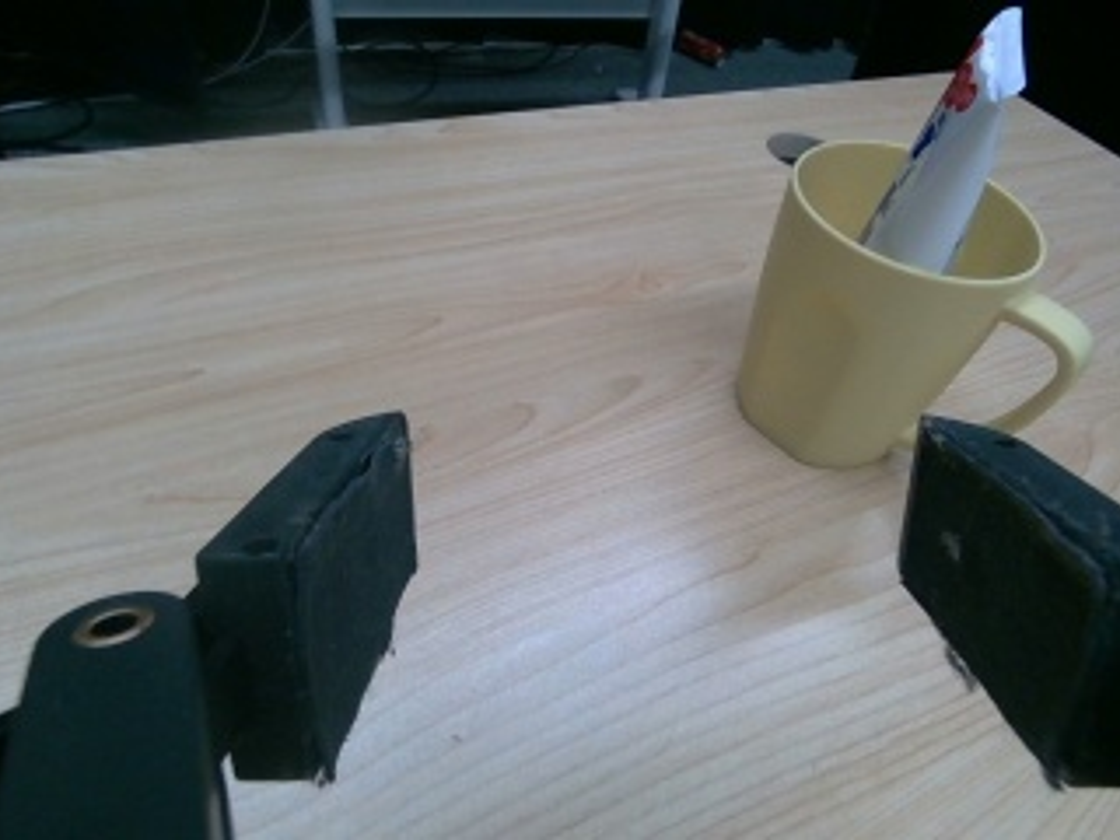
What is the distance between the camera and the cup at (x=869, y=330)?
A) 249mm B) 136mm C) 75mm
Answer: A) 249mm
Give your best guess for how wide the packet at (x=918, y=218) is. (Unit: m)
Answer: 0.020m
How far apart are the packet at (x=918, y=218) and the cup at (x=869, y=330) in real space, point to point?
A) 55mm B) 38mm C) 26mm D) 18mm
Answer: B) 38mm
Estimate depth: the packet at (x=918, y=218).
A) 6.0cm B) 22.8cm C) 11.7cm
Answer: B) 22.8cm
